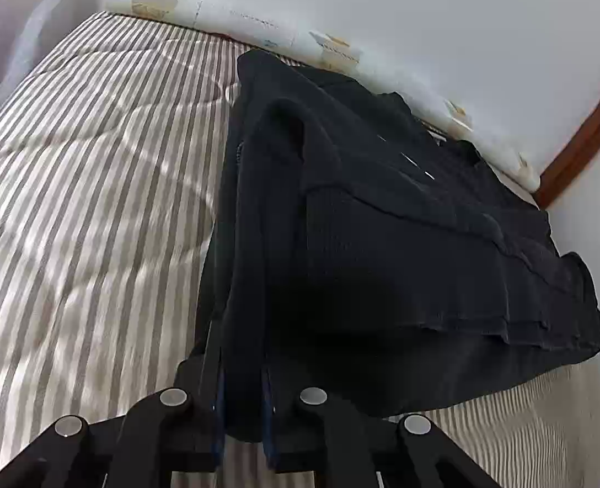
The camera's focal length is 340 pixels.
The range from the camera to the striped bed near (52, 215) is 6 inches.
From the viewpoint of this photo, point (518, 161) is 24 inches away.
Comparing how far point (271, 391) and point (294, 89) are from the camera, the nearer is point (271, 391).
